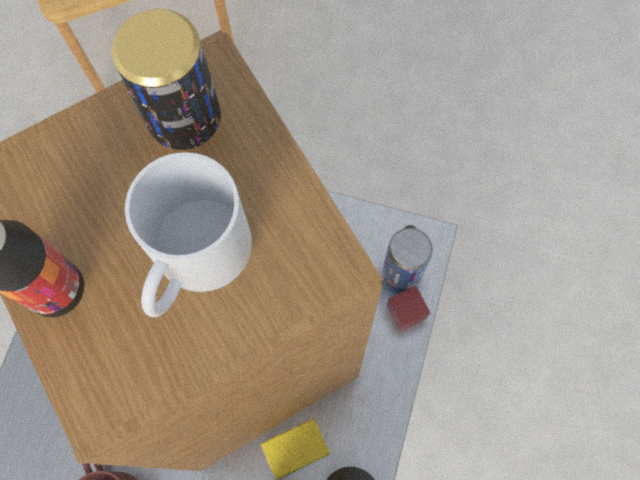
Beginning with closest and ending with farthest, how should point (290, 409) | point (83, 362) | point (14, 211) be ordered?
1. point (83, 362)
2. point (14, 211)
3. point (290, 409)

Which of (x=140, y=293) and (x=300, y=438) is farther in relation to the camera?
(x=300, y=438)

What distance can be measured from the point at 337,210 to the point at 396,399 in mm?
597

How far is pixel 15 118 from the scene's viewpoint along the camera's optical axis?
7.176 feet

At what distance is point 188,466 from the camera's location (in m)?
1.005

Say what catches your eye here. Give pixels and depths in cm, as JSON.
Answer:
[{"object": "can", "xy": [167, 77], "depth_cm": 55.5}, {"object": "sponge", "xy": [295, 449], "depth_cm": 112.3}]

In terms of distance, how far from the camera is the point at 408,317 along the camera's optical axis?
1161mm

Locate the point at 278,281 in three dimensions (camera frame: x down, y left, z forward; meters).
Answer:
(0.035, 0.035, 0.632)

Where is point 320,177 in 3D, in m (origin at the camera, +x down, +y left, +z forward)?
(-0.174, -0.001, 2.118)

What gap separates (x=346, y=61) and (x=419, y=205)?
0.491 meters

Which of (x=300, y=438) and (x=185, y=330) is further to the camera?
(x=300, y=438)

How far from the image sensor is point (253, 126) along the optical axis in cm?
67.5

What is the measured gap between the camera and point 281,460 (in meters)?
1.119

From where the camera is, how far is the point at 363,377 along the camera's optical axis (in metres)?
1.182

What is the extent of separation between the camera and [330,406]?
1.170 m

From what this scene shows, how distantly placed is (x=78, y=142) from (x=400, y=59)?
167.8 centimetres

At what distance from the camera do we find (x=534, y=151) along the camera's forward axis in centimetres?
213.3

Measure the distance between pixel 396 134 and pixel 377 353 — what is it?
1.081 metres
